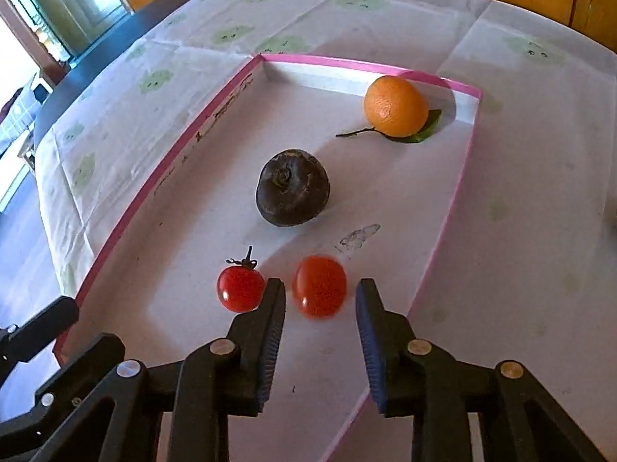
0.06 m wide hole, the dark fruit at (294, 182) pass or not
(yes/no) Yes.
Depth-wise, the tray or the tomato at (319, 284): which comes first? The tomato.
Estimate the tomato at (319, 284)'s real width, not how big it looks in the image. 0.026 m.
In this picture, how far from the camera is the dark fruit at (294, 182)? 0.171 m.
